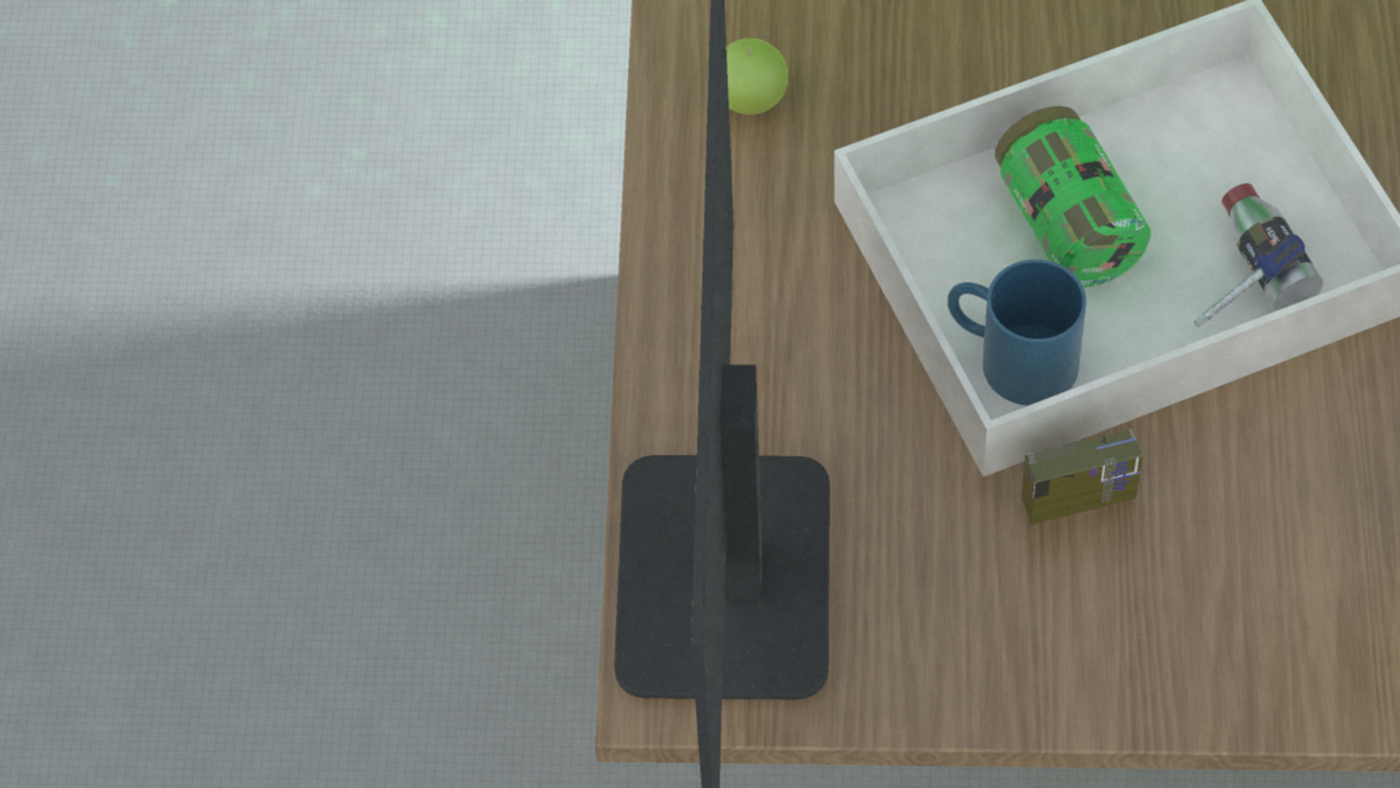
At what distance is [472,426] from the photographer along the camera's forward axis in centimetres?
374.9

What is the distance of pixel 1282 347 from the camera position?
2892mm

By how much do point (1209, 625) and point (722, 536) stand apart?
16.29 inches

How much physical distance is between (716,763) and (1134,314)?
617mm

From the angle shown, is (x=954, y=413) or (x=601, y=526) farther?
(x=601, y=526)

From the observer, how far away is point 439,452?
3.734 meters

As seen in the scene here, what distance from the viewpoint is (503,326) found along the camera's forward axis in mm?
3815

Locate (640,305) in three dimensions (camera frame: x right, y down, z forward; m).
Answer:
(-0.050, -0.075, 2.962)

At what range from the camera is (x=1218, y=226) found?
9.785 feet

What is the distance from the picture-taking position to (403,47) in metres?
4.019

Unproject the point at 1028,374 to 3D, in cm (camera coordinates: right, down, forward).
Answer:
(26.8, -1.6, 285.4)

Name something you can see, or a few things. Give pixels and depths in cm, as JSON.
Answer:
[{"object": "mug", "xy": [1028, 329], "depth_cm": 292.9}, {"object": "jar", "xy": [1072, 195], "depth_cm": 290.2}]

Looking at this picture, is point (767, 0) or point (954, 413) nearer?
point (954, 413)

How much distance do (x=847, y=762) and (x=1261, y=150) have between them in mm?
675

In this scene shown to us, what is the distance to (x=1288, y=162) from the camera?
301.5cm

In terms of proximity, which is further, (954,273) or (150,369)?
(150,369)

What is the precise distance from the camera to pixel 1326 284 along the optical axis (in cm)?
294.8

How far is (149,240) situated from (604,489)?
0.607m
